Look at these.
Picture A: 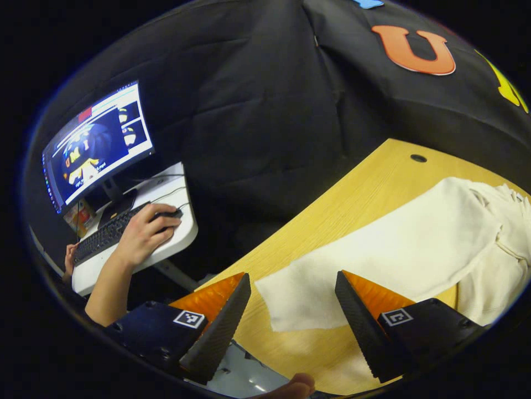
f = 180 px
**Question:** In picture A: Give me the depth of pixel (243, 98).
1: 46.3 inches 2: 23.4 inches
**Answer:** 2

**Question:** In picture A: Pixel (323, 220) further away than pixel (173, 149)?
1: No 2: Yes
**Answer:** 1

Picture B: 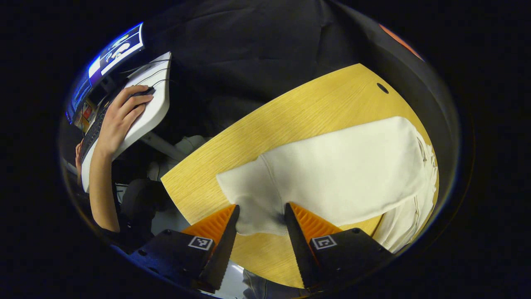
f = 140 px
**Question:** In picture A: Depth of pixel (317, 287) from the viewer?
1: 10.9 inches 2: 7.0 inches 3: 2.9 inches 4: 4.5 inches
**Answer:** 2

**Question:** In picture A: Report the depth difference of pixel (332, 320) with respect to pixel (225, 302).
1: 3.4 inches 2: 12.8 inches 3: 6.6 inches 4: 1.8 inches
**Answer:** 4

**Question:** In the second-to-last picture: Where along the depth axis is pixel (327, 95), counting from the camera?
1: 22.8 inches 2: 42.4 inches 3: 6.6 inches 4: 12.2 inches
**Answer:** 1

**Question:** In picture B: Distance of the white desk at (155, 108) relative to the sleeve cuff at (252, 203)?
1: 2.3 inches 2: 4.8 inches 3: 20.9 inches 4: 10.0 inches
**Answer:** 4

